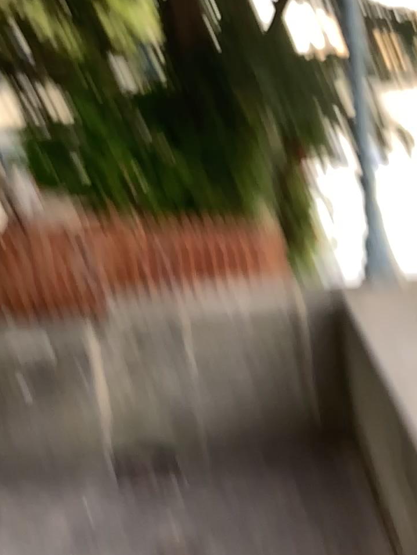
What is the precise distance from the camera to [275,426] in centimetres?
463

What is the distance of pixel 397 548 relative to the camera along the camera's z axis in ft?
10.1

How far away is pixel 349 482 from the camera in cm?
406

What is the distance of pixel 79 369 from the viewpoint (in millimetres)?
4598

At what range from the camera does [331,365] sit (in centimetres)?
450

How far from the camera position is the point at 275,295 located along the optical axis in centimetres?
455

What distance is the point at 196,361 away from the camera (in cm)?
458

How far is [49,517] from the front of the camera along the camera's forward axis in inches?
159
